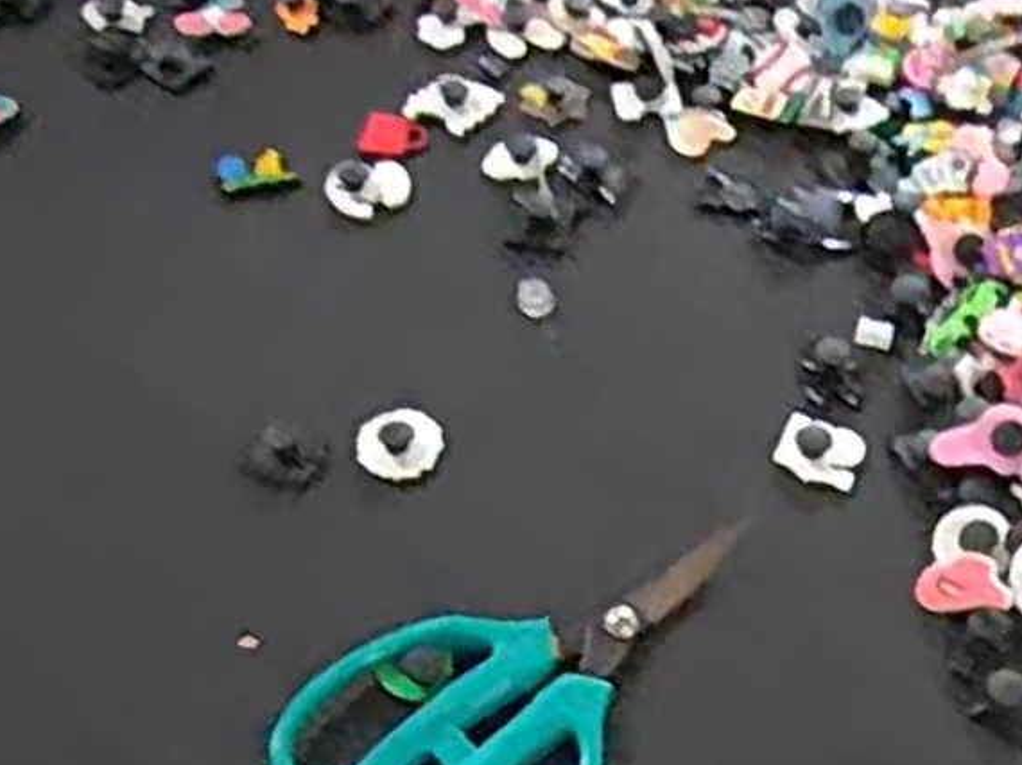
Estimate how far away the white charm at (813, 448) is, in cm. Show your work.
Edge pixels: (776, 440), (862, 467)
Physical size ≈ 2.9 cm
Size in the image = √((862 − 776)² + (467 − 440)²) = 90 px
Focal length ≈ 1400 px
Distance = focal length × physical size ÷ size in the image = 1400 × 2.9 ÷ 90 = 45.1 cm
